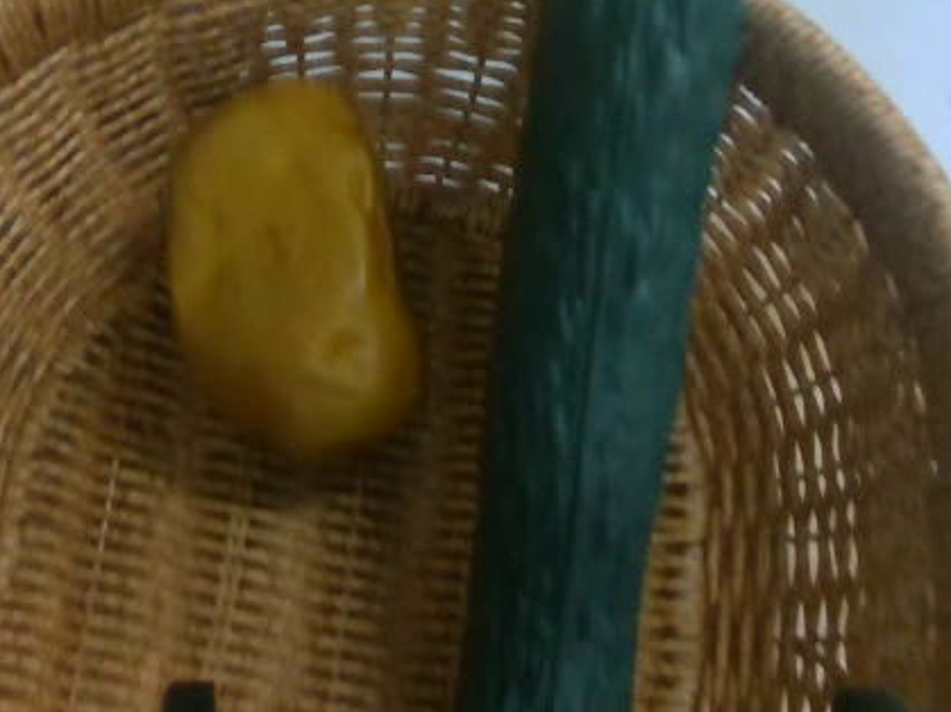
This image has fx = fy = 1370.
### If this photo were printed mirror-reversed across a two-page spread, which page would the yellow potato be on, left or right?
right

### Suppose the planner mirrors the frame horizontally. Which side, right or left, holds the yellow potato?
right

